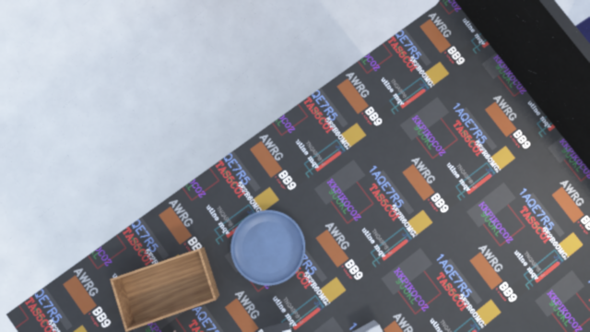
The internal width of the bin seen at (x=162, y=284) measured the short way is 3.2 inches.
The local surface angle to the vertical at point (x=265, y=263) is 90 deg.
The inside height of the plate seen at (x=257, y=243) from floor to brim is 0.5 inches.
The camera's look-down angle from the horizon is 83 deg.
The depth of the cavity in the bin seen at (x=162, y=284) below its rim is 2.1 inches.
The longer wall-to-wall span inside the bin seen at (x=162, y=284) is 5.8 inches.
